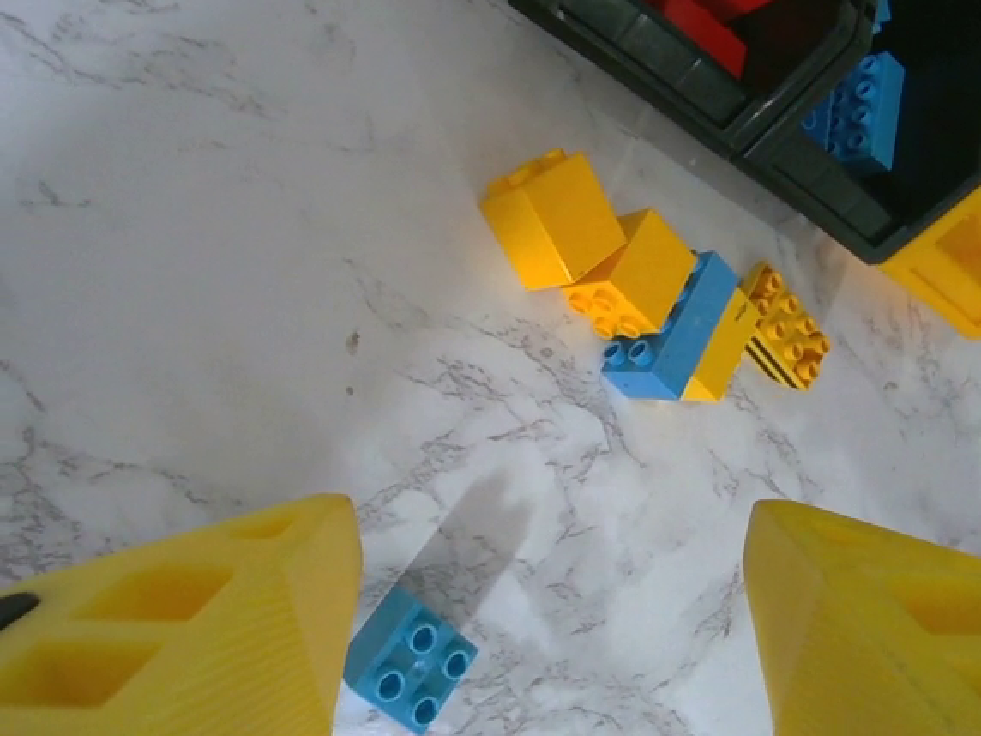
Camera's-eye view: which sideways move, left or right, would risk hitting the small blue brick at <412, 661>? left
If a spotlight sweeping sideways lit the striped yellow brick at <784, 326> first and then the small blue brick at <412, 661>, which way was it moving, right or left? left
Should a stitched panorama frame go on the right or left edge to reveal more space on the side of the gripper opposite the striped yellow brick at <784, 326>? left
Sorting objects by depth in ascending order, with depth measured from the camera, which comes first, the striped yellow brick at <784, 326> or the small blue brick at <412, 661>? the small blue brick
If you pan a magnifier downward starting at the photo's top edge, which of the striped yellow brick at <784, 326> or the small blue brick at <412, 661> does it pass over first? the striped yellow brick
